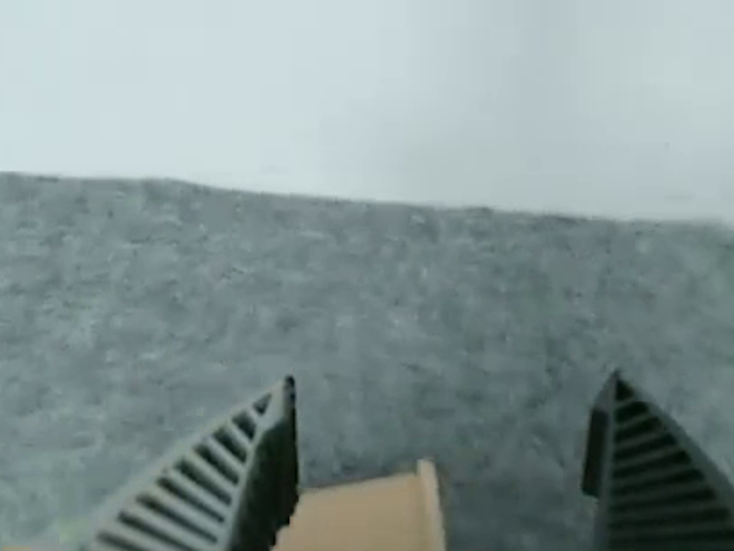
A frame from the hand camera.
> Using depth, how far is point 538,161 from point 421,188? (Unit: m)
Roughly 0.035 meters in a straight line.
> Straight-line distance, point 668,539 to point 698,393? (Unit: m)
Approximately 0.142 meters.
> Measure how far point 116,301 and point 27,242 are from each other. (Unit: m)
That's roughly 0.033 meters.
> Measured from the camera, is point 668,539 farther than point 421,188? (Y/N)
N.
